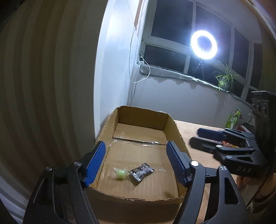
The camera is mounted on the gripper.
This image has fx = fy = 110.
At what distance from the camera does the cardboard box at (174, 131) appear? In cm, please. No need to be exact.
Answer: It's about 27 cm away.
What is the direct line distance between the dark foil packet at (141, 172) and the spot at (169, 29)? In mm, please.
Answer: Around 1706 mm, point to point.
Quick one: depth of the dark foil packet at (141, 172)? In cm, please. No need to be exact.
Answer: 18 cm.
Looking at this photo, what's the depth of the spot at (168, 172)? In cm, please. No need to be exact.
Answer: About 20 cm.
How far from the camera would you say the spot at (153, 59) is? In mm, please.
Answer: Roughly 1380 mm from the viewpoint.
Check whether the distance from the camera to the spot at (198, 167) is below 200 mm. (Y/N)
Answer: Y
